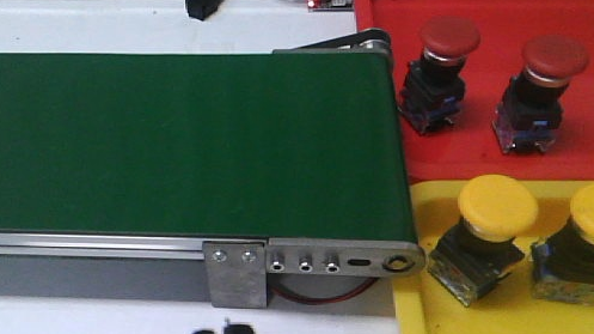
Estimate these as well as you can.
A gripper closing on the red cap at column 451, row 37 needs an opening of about 1.4 inches.
